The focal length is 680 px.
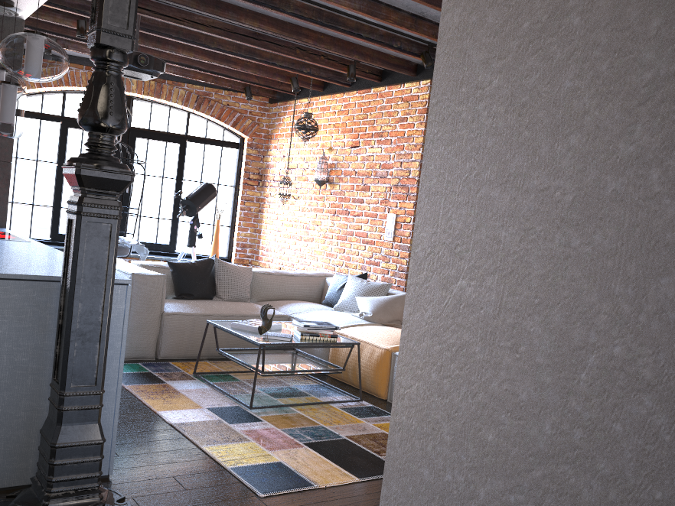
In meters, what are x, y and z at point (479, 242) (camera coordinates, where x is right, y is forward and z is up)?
(0.16, 0.75, 0.01)

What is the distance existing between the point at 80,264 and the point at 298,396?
239 centimetres

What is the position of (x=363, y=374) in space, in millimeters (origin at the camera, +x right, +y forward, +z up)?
(187, 4786, -864)

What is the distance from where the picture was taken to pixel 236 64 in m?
6.91

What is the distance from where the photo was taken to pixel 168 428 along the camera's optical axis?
356 cm

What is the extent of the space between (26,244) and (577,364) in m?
3.90

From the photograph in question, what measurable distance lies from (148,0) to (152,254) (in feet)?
12.6

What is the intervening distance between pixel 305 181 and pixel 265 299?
6.32ft

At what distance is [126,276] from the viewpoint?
5.00 metres

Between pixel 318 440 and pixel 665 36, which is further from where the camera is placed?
pixel 318 440

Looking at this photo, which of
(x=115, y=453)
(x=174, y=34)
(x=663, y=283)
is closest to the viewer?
(x=663, y=283)

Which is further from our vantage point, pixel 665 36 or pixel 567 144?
pixel 567 144

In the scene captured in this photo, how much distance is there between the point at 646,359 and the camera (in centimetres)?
58

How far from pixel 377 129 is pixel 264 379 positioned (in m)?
3.02

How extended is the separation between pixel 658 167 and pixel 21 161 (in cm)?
4605

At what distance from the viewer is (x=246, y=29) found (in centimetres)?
581

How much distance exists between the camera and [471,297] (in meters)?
0.75

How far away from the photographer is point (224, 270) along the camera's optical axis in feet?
19.2

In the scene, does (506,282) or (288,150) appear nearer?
(506,282)

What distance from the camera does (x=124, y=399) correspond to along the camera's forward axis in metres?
3.99

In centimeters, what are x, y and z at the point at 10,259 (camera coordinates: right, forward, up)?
(-146, 304, -3)

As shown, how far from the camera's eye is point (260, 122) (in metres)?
8.56

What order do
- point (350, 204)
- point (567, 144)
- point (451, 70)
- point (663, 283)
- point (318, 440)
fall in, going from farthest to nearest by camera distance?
point (350, 204), point (318, 440), point (451, 70), point (567, 144), point (663, 283)
